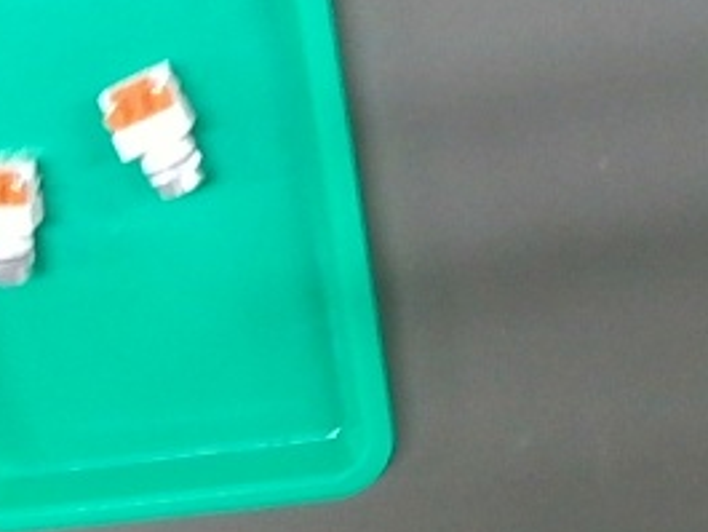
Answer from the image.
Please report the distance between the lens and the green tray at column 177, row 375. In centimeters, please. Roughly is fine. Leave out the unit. 58
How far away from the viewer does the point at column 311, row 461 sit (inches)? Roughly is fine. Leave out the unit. 23
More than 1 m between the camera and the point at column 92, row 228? no
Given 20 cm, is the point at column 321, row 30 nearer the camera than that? no
